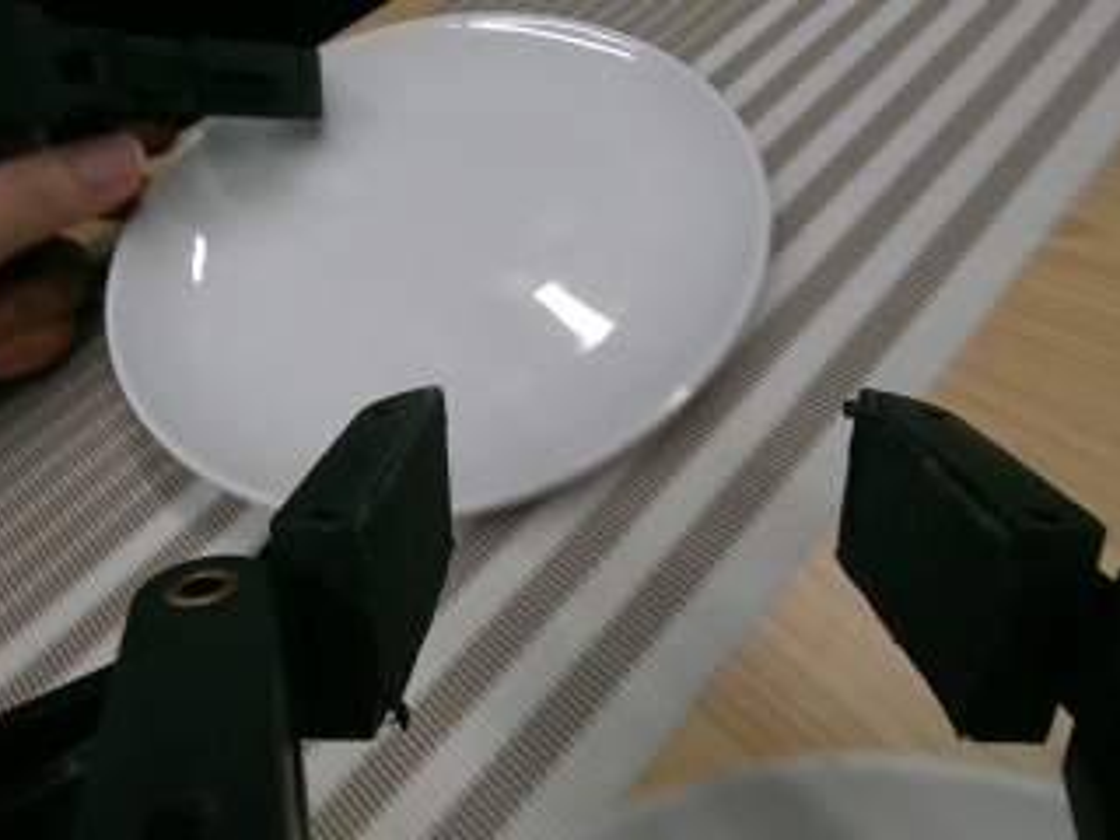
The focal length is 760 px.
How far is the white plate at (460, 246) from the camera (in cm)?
23.5
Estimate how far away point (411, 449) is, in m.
0.087
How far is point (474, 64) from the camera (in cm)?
28.2
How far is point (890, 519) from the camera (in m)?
0.090
